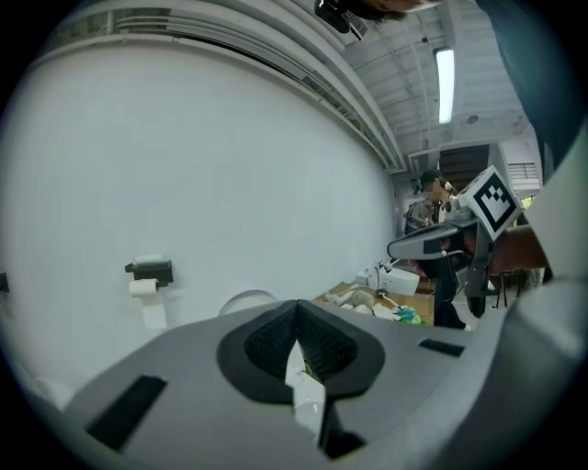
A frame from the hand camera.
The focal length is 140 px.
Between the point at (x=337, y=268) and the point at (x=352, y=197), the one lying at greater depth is the point at (x=352, y=197).
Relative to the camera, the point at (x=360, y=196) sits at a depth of 1.6 m.
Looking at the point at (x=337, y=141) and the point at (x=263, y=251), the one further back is the point at (x=337, y=141).
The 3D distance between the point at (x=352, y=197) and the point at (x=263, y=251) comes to 1.2 m.
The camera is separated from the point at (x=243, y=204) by 0.7 m.
